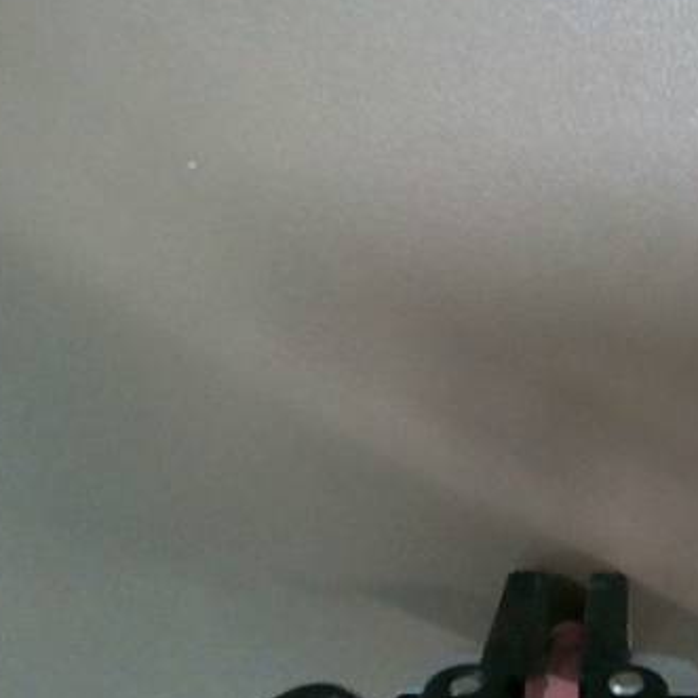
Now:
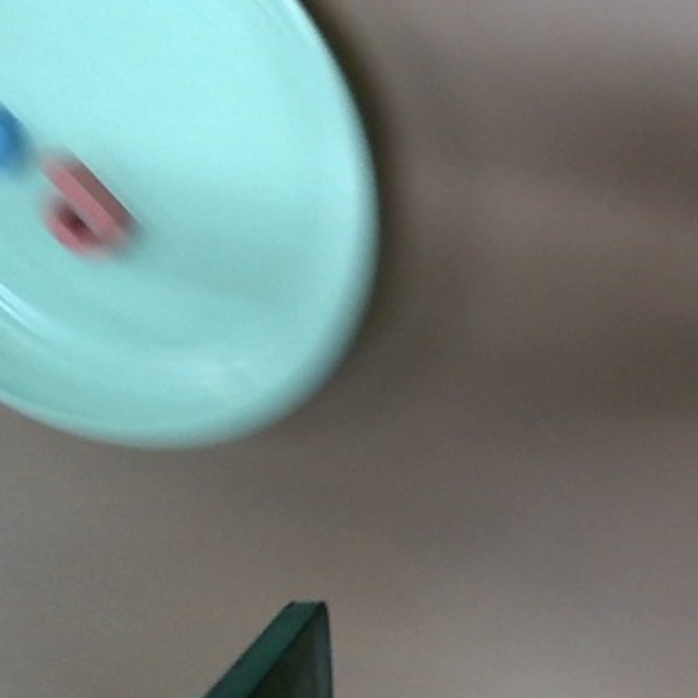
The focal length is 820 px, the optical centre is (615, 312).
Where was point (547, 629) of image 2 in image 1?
out of view
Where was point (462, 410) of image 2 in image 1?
out of view
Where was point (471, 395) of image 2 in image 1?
out of view
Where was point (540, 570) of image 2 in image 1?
out of view
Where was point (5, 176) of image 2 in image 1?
out of view
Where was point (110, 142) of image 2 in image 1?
out of view
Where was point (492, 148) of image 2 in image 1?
out of view
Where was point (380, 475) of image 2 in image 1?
out of view
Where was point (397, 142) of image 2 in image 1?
out of view
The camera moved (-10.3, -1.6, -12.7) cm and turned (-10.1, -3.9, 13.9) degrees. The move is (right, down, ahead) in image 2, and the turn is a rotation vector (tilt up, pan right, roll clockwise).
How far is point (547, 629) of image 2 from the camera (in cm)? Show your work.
In image 1: out of view, so can't triangulate
Depth by eye: about 35.1 cm
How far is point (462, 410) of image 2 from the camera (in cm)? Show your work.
In image 1: out of view, so can't triangulate
Depth by eye: about 31.1 cm
